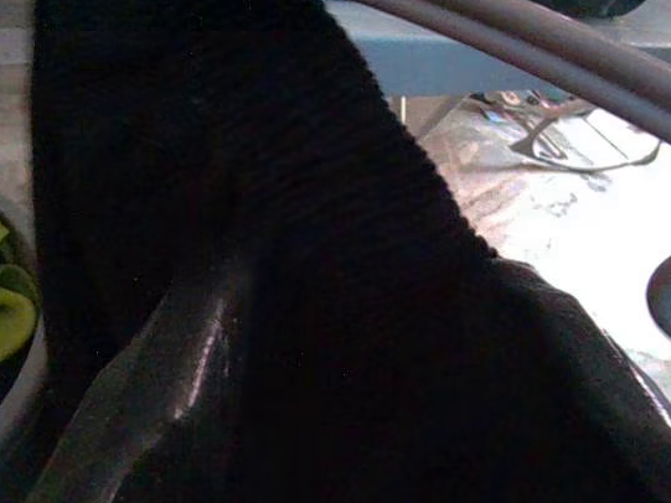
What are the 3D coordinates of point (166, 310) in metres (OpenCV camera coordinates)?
(-0.022, 0.008, 0.067)

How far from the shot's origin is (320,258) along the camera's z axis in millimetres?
88

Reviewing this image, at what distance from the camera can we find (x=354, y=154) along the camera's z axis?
86 mm

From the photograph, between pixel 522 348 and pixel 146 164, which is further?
pixel 146 164

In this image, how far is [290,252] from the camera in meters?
0.088

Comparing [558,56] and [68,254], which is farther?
[68,254]

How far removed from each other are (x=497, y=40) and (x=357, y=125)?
26mm

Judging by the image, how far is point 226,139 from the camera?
0.298 feet

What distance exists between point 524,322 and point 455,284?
14mm

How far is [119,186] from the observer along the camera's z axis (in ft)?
0.327

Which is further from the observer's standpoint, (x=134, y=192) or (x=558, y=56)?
(x=134, y=192)

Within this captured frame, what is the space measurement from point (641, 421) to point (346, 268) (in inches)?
1.87

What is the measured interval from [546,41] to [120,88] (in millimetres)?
74

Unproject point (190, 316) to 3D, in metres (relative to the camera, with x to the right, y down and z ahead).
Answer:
(-0.019, 0.008, 0.065)

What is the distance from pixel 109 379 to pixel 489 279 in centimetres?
5.8

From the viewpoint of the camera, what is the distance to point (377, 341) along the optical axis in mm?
91

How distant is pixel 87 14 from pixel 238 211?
44 millimetres

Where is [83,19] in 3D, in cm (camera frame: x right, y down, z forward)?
(-4.5, -4.2, 8.9)

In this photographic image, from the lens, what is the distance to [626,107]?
0.073 meters

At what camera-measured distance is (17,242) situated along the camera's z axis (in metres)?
0.345

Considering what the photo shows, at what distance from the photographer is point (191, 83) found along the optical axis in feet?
0.295
